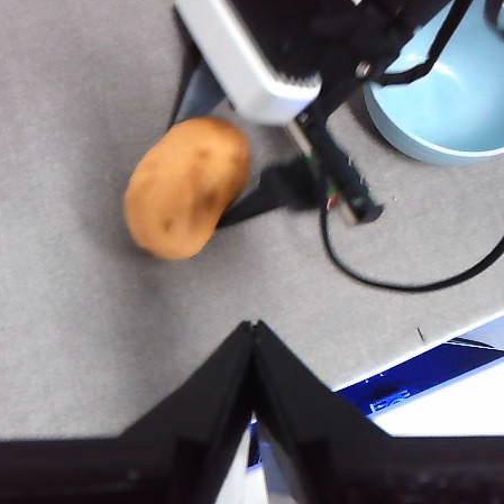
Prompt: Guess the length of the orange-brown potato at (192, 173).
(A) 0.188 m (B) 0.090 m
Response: B

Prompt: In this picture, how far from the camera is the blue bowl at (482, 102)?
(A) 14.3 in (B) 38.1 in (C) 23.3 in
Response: A

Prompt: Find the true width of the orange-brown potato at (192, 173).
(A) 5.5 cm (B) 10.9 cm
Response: A

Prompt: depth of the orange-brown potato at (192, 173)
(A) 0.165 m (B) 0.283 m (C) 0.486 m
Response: B

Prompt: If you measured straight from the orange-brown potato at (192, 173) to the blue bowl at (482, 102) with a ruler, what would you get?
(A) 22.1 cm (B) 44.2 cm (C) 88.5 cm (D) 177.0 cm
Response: A

